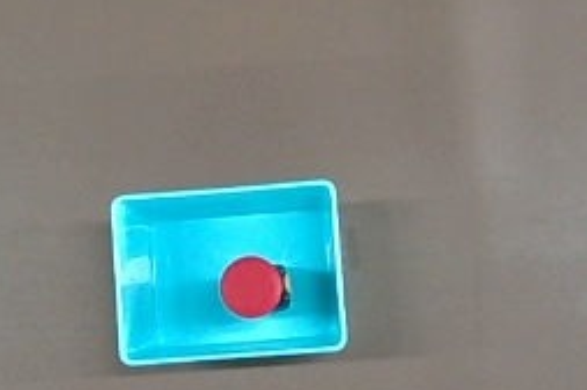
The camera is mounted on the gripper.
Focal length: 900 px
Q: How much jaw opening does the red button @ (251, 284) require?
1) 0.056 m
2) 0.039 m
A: 2) 0.039 m
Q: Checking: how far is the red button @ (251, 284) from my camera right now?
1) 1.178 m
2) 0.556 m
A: 2) 0.556 m
